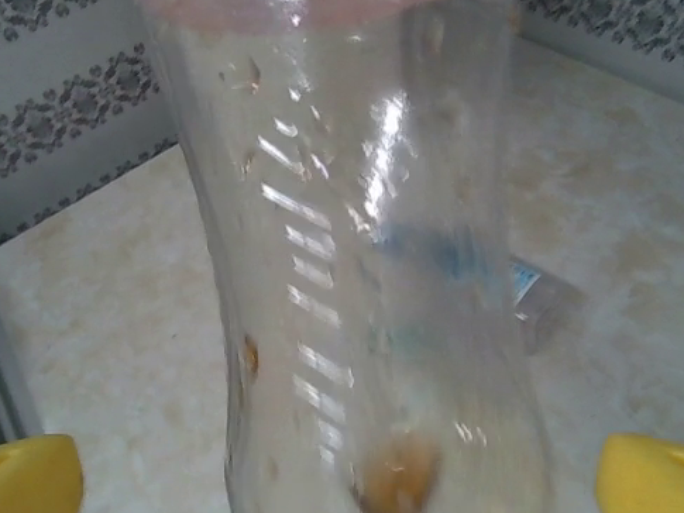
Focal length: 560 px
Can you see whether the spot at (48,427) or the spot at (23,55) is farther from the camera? the spot at (23,55)
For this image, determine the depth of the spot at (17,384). 51.9 cm
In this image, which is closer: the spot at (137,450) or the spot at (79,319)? the spot at (137,450)
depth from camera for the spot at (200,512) 41.0 cm
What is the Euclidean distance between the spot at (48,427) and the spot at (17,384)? 7.4 cm
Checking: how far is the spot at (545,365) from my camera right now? 43.9 cm
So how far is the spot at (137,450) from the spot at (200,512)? 8.0 cm
